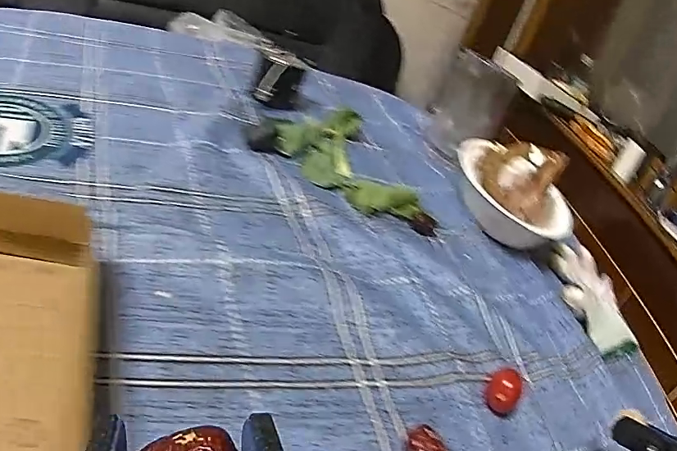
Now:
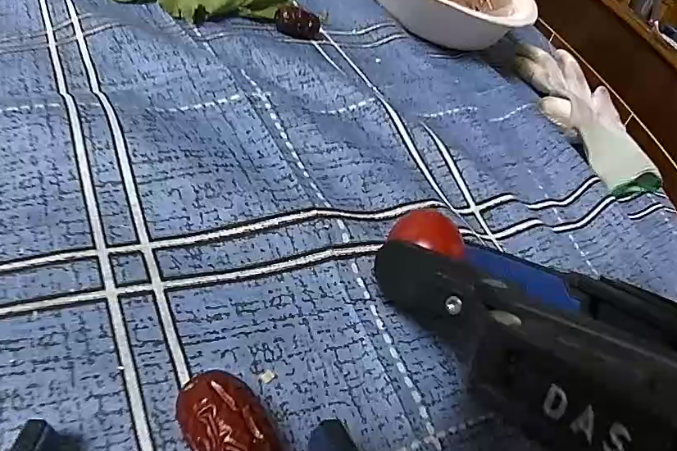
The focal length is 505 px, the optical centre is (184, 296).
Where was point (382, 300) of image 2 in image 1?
[475, 404]
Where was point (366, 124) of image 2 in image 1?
[465, 304]
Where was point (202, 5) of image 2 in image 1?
[371, 204]
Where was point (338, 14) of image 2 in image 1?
[443, 216]
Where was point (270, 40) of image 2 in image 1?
[408, 235]
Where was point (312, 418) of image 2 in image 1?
out of view
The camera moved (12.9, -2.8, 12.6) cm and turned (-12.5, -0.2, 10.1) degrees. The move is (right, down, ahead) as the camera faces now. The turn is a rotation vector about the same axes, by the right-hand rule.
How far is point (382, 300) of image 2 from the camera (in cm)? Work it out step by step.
Same point in image 1: (475, 404)
Lens distortion: too large to triangulate
Estimated depth ≈ 16.5 cm
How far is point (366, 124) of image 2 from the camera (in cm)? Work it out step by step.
Same point in image 1: (465, 304)
Lens distortion: too large to triangulate
Estimated depth ≈ 22.2 cm
